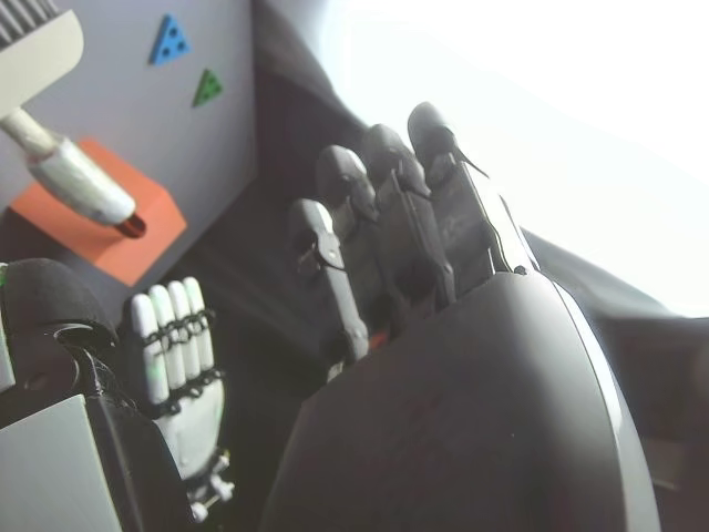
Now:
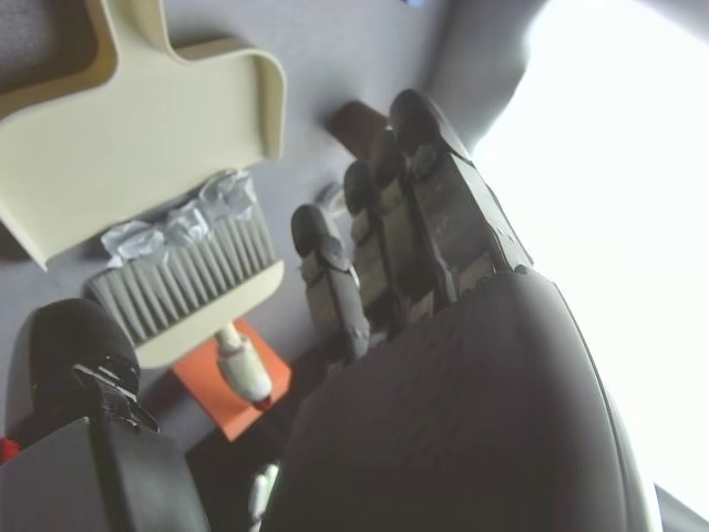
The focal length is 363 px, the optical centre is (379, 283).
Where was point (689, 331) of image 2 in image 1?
[640, 74]
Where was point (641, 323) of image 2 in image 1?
[586, 75]
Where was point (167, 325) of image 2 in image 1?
out of view
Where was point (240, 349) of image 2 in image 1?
[56, 151]
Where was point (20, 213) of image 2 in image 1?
out of view
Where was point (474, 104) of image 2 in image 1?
out of view
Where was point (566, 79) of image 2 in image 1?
out of view
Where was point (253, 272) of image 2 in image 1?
[26, 28]
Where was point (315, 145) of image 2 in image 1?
out of view
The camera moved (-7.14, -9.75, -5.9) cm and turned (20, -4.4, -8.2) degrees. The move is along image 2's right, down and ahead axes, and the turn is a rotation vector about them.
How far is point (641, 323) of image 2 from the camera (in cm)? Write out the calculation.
Same point in image 1: (586, 75)
Lens distortion: small
Corrected for the turn = (586, 75) rotated by (-20, 4.4, 8.2) degrees = (616, 244)
Disparity in y = 244 − 323 = -79 px
Pixels from centre = 244 − 283 = -39 px
Depth = (focal length × move down − pixels from centre × move ahead) / disparity = (363 × (-9.75) − (-39) × (-5.9)) / (-79) = (-3539.25 − 230.1) / (-79) = -3769.35 / (-79) = 47.7 cm
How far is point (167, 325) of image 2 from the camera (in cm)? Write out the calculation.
Same point in image 1: out of view, so can't triangulate
Depth by eye ≈ 30.7 cm
